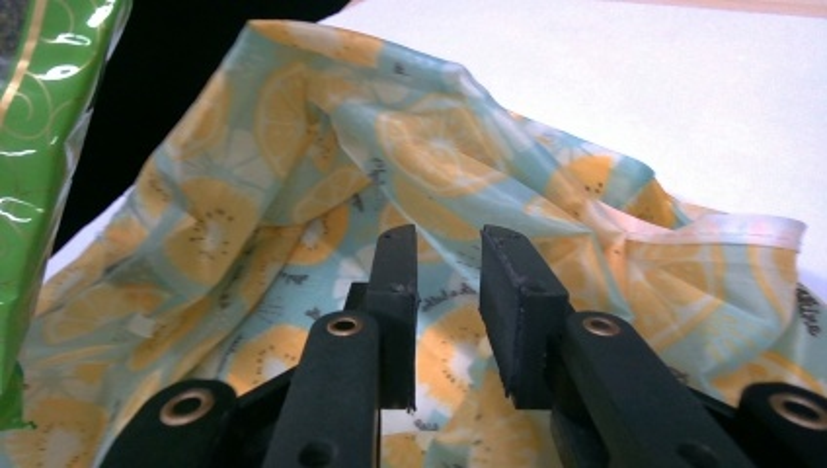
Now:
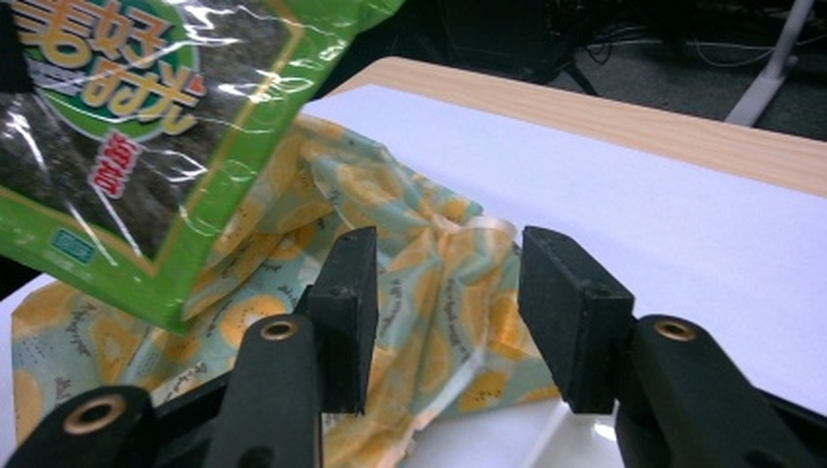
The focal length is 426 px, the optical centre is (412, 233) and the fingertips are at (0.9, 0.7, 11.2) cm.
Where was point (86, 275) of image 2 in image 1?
out of view
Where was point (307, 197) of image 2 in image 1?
[330, 167]
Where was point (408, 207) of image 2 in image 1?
[531, 192]
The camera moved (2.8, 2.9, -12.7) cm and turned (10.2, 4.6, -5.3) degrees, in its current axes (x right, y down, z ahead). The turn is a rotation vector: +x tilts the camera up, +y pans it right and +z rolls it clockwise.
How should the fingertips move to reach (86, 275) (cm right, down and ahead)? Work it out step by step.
Match in image 1: out of view, so can't triangulate
Depth by eye ≈ 13.1 cm
Right of the camera ≈ -10.2 cm
Down from the camera ≈ 1.3 cm
From the fingertips = (right, down, depth) − fingertips = (-10.2, 1.3, 13.1) − (0.9, 0.7, 11.2) = (-11.1, 0.6, 1.9) cm
Between the fingers? no
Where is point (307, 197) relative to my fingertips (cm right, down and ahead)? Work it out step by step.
Match in image 1: (330, 167)
Lens distortion: small
Corrected for the turn = (330, 167) rotated by (-10.2, -4.6, 5.3) degrees = (298, 234)
Parallax in y = 234 − 197 = 37 px
Pixels from centre = 234 − 233 = 1 px
Depth = (focal length × move down − pixels from centre × move ahead) ÷ parallax = (426 × 2.9 − 1 × (-12.7)) ÷ 37 = (1235.4 − (-12.7)) ÷ 37 = 1248.1 ÷ 37 = 33.7 cm
Right of the camera = (x − centre x) × depth ÷ focal length = (307 − 412) × 33.7 ÷ 426 = -8.3 cm
Down from the camera = (y − centre y) × depth ÷ focal length = (197 − 233) × 33.7 ÷ 426 = -2.8 cm
From the fingertips = (right, down, depth) − fingertips = (-8.3, -2.8, 33.7) − (0.9, 0.7, 11.2) = (-9.2, -3.5, 22.5) cm
Between the fingers? no
